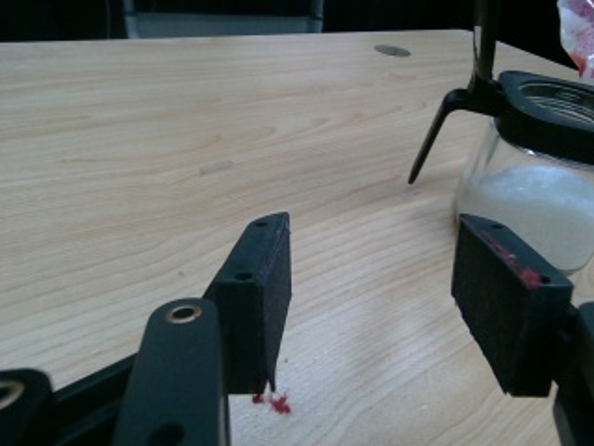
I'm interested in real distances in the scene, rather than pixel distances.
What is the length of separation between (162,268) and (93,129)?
14.9 cm

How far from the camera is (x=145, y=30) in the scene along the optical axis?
58.87 inches

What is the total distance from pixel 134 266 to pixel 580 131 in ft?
0.672

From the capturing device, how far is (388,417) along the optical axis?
0.143 m

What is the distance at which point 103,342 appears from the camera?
16.1 cm

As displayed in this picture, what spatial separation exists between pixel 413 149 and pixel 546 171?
13.7cm

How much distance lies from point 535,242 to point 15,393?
0.213m

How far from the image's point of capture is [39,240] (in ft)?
0.659

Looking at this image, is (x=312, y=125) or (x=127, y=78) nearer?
(x=312, y=125)

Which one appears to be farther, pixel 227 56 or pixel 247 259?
pixel 227 56

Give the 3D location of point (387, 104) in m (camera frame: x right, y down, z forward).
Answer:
(0.085, -0.111, 0.374)

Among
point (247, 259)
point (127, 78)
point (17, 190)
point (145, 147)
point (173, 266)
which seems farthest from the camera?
point (127, 78)

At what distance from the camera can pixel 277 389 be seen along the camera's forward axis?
0.491 feet

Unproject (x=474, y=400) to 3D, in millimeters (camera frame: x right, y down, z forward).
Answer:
(69, 69, 149)

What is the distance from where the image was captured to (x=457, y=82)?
45.0 cm

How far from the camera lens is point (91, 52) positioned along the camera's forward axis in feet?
1.316

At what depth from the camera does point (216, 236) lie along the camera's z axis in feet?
0.696

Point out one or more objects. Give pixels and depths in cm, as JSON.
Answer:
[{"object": "jar", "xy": [554, 181], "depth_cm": 17.7}]
